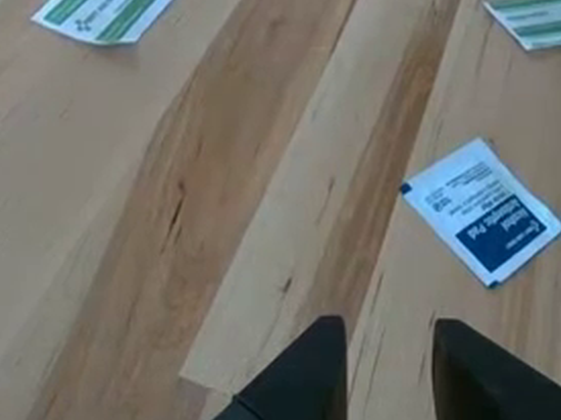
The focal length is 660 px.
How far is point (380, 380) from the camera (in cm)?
20.3
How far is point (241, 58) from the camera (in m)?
0.26
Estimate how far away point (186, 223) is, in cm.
21.2
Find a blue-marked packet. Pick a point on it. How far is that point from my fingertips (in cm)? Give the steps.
Where the fingertips would meet: pixel (402, 353), depth ≈ 11.0 cm
Blue-marked packet: pixel (492, 223), depth ≈ 25.0 cm
Forward = object depth - fingertip depth = 25.0 - 11.0 = 14.0 cm
Right of the fingertips ≈ 4.7 cm
Down from the fingertips ≈ -2.5 cm
Total distance = sqrt(forward^2 + right^2 + down^2) = sqrt(14.0^2 + 4.7^2 + (-2.5)^2) = 15.0 cm
